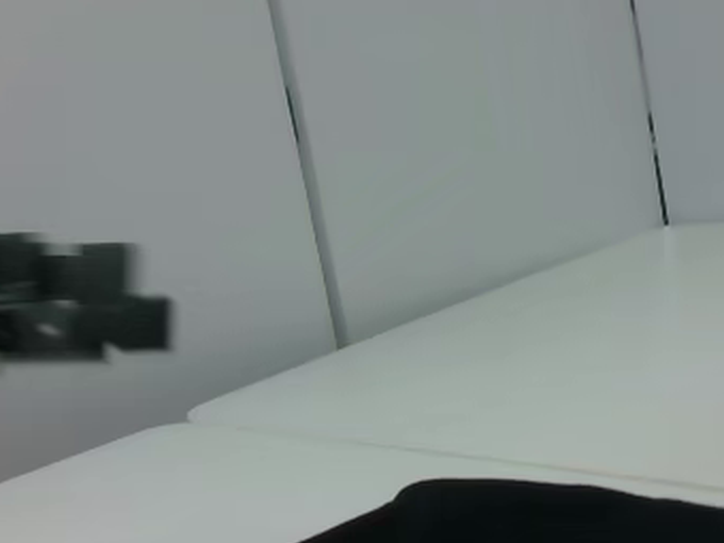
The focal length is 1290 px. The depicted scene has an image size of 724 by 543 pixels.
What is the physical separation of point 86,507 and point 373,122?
46.2 cm

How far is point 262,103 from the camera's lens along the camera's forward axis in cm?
102.0

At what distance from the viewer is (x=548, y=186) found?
1.183m

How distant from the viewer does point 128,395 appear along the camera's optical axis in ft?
3.243

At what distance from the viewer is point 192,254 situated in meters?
1.003

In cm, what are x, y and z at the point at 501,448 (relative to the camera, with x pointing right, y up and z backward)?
(7.4, -9.4, -68.6)

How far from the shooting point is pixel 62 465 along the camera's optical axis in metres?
0.836

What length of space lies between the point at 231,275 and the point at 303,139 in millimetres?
126

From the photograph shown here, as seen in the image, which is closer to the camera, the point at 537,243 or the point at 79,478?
the point at 79,478

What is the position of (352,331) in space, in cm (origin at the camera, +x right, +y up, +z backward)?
(-0.8, -5.0, -108.2)

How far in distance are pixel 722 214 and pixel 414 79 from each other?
0.339 meters

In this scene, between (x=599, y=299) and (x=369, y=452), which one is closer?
(x=369, y=452)

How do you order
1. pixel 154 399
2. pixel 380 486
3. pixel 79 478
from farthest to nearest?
pixel 154 399 → pixel 79 478 → pixel 380 486

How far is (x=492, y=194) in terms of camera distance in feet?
3.769

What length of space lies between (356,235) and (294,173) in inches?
3.09

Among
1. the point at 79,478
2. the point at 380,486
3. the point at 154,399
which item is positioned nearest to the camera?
the point at 380,486

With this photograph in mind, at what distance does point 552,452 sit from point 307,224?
1.439ft

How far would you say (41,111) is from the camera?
93.1cm

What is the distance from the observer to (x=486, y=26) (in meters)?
1.130

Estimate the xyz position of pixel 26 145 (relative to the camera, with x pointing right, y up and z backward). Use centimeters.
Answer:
(-24.2, 9.1, -92.9)

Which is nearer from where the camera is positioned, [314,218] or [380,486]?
[380,486]

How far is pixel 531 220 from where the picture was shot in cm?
117.5

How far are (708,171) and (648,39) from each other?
0.447 feet
